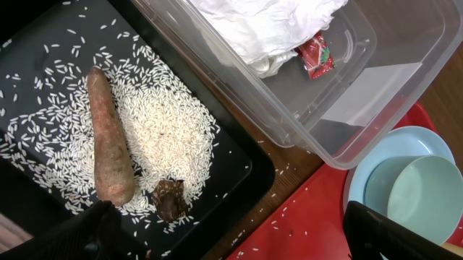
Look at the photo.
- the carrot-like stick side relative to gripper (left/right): left
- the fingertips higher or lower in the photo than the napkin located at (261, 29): lower
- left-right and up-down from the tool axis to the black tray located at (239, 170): 0.3 inches to the right, then 3.4 inches down
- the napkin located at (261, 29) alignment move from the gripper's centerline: 1.1 inches to the right, then 2.4 inches up
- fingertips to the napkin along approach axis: 6.8 inches
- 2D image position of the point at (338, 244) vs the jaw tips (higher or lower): lower
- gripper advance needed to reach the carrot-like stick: 4.5 inches
